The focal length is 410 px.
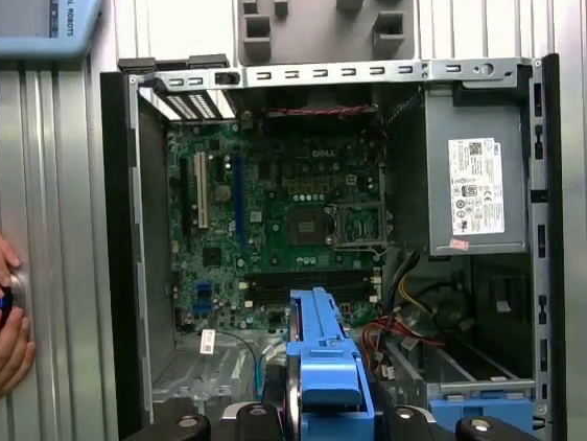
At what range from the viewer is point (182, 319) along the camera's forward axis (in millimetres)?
476

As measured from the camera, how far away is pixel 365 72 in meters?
0.321

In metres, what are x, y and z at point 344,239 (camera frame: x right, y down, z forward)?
(0.057, 0.022, 0.471)

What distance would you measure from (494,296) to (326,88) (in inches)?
8.55

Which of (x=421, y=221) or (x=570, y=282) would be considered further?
(x=570, y=282)

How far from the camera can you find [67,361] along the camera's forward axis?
19.51 inches

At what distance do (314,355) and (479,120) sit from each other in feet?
0.908

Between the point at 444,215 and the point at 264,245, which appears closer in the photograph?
the point at 444,215

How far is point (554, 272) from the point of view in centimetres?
32.6

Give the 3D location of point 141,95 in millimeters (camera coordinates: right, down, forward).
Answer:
(-140, -115, 378)

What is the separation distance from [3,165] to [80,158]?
0.318 feet

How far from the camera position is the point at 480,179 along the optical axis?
13.28 inches

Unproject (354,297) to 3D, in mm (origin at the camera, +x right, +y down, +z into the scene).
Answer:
(70, 88, 475)

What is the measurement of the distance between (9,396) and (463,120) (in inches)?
23.31

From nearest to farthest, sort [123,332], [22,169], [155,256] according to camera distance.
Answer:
1. [123,332]
2. [155,256]
3. [22,169]

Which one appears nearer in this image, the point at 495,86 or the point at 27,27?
the point at 495,86

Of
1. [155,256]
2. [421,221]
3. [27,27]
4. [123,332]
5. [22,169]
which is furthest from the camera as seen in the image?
[22,169]

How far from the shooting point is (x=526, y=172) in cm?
33.4

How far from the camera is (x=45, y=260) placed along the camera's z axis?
19.49 inches

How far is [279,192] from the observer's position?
0.477 metres

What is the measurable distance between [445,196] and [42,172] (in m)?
0.458

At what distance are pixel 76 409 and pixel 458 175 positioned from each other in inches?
20.08

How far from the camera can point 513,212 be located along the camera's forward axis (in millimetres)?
337
